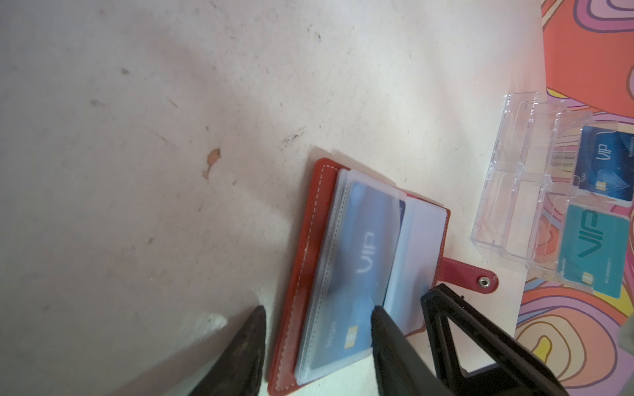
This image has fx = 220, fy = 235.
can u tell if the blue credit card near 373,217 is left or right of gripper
right
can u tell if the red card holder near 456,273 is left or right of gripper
right
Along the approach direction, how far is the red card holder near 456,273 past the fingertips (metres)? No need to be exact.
0.08
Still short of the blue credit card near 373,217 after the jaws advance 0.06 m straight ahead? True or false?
False
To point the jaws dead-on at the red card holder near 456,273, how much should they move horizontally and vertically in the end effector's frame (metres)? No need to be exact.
0.12 to the right; 0.06 down
